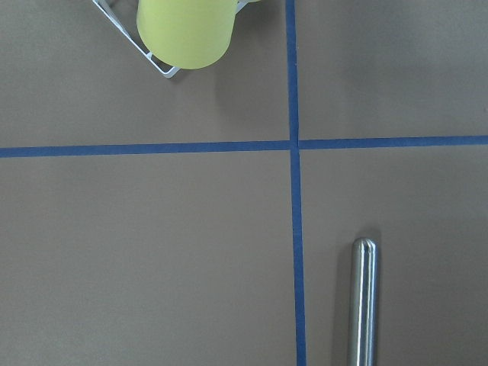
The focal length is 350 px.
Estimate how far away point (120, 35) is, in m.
0.361
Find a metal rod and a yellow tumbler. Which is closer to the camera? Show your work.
Metal rod: pixel (361, 308), depth ≈ 35.3 cm
Yellow tumbler: pixel (187, 33), depth ≈ 24.4 cm
Depths: 24.4 < 35.3
Closer: yellow tumbler
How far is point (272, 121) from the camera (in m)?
0.366
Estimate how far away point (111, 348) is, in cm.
36.2
